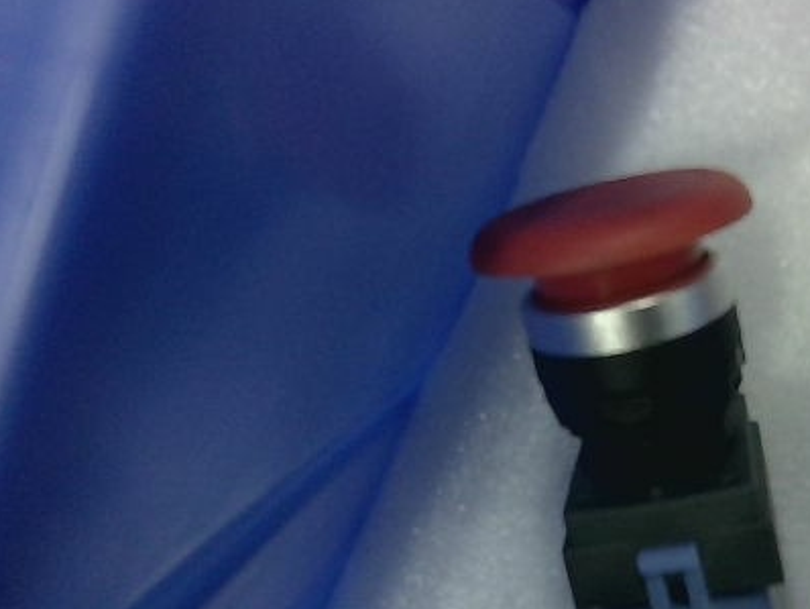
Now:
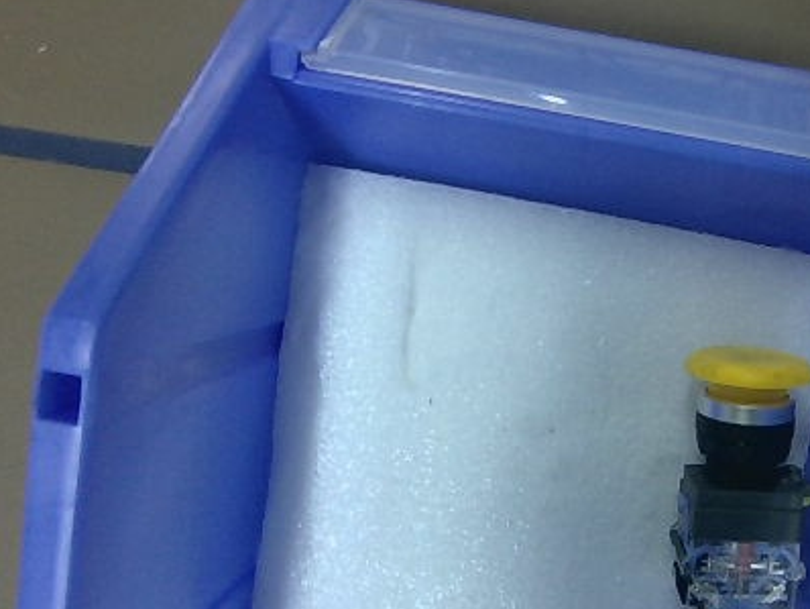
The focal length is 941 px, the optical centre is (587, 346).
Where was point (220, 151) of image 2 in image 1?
out of view
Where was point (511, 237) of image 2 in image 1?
out of view
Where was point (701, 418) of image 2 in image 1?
out of view
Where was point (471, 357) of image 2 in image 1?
out of view
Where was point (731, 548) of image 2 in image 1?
out of view
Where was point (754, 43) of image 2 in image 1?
out of view
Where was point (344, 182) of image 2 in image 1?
out of view
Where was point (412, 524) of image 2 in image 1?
hidden
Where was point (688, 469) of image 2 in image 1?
out of view
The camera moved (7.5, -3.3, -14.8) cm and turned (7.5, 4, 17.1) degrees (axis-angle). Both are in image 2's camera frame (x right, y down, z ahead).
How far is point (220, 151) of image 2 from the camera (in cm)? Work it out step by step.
Same point in image 1: out of view, so can't triangulate
Depth ≈ 23.0 cm
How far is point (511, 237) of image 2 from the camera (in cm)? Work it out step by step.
Same point in image 1: out of view, so can't triangulate
Depth ≈ 29.4 cm
